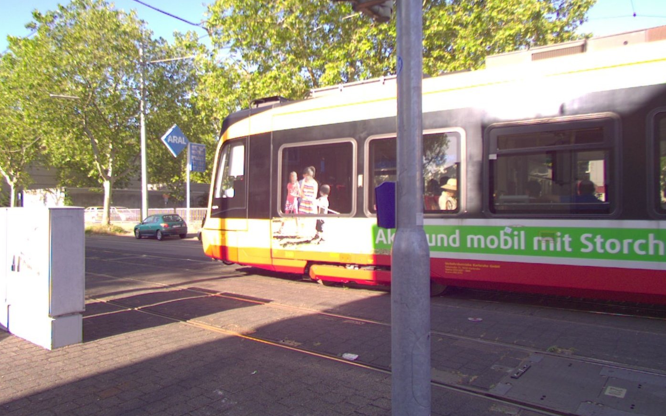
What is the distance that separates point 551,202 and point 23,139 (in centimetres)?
3722

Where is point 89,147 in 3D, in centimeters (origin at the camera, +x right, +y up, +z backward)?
(-1661, 400, -3078)

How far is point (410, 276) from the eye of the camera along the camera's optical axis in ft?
23.8

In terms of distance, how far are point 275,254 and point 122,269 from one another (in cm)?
445

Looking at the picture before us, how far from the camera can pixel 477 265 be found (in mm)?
6814

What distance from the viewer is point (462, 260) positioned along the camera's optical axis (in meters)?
6.89

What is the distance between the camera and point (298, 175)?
325 inches

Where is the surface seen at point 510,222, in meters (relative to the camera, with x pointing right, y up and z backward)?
(2.34, -0.19, -6.60)

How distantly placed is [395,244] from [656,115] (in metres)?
3.51

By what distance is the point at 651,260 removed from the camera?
589 cm

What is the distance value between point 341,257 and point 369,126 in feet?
6.86

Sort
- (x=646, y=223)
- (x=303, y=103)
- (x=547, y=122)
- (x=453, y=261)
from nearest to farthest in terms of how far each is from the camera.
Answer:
(x=646, y=223) < (x=547, y=122) < (x=453, y=261) < (x=303, y=103)

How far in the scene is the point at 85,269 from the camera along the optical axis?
469cm

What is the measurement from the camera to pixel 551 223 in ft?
20.9

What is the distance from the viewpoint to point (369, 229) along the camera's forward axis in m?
7.57

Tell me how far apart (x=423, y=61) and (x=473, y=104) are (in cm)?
536

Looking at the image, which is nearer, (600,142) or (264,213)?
(600,142)

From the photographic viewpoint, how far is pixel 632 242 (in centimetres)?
597

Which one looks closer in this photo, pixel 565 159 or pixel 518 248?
pixel 518 248

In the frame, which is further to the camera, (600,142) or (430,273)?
(430,273)

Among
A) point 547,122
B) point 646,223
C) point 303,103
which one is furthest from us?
point 303,103

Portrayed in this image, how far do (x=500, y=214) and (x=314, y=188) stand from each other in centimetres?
297

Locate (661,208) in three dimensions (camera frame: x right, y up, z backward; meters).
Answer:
(3.72, -0.01, -5.85)
